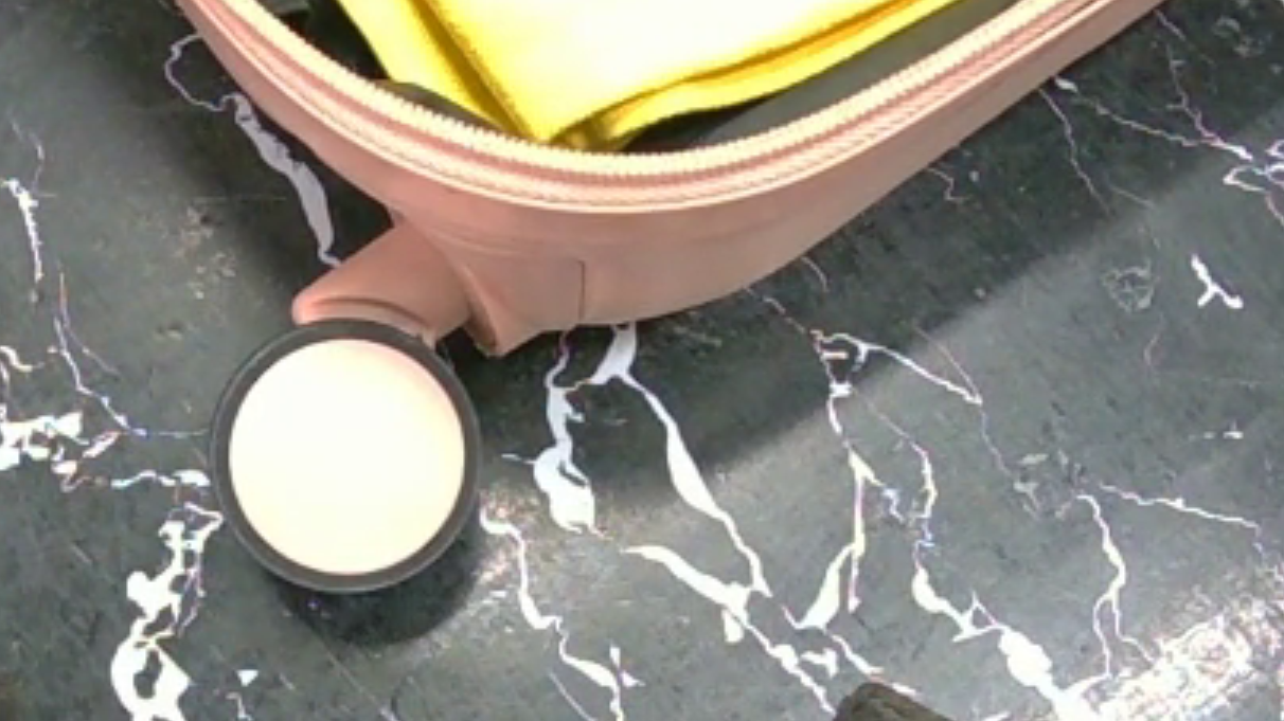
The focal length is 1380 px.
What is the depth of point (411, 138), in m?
0.217
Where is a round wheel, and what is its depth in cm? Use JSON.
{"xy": [348, 436], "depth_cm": 27.1}
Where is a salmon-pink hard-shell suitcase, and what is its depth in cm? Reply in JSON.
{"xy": [545, 236], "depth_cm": 22.7}
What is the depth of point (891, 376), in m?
0.322
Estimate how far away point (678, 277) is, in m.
0.249
